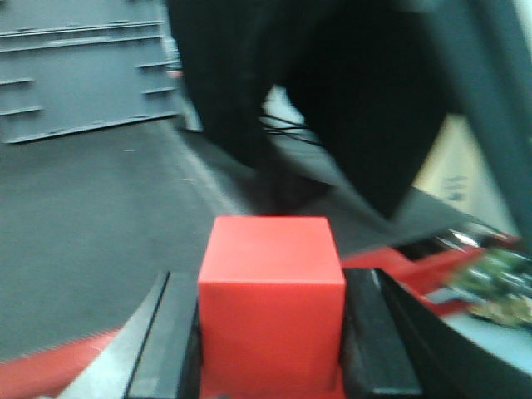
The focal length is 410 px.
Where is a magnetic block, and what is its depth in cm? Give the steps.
Pixel: (272, 308)
Edges: (199, 307), (344, 307)
Size in pixels = 344 - 199 = 145 px
Physical size ~ 3.3 cm
Depth = focal length * physical size / size in pixels = 410 * 3.3 / 145 = 9.3 cm
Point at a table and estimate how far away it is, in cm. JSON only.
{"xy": [100, 249], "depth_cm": 56.3}
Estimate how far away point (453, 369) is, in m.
0.073
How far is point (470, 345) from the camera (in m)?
0.081
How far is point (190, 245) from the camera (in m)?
0.566
